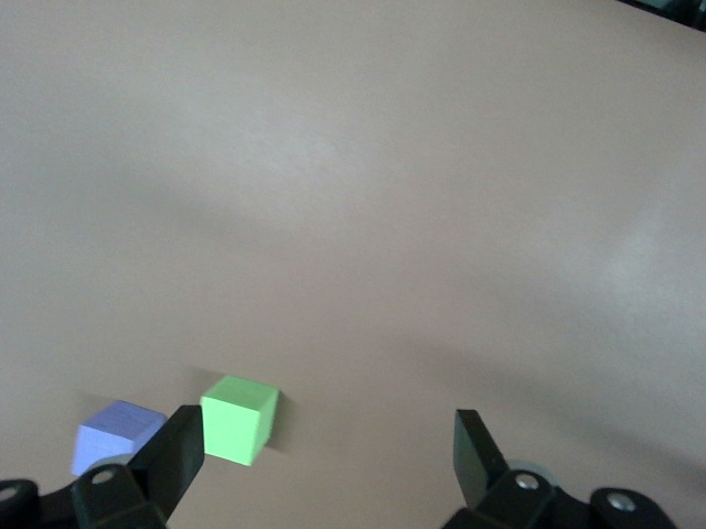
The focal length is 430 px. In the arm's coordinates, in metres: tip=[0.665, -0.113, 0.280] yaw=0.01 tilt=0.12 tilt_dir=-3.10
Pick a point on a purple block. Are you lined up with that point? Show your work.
Purple block: pixel (116, 433)
Going straight down, the gripper lands at: (380, 303)
Gap right in the image ≈ -0.275 m
Gap up in the image ≈ -0.131 m
Image right, in the arm's axes = (cos(yaw), sin(yaw)) = (cos(0.01), sin(0.01)) = (1.000, 0.010)
Image up, in the arm's axes = (-sin(yaw), cos(yaw)) = (-0.010, 1.000)
Move = gap right × image right + gap up × image up = -0.275 × (1.000, 0.010) + (-0.131) × (-0.010, 1.000) = (-0.274, -0.134) m
Target = tip + move = (0.665, -0.113) + (-0.274, -0.134) = (0.391, -0.247) m
Length of the move = √((-0.274)² + (-0.134)²) = 0.305 m
Lined up (within 0.02 m)? 0.305 ≥ 0.02, so no
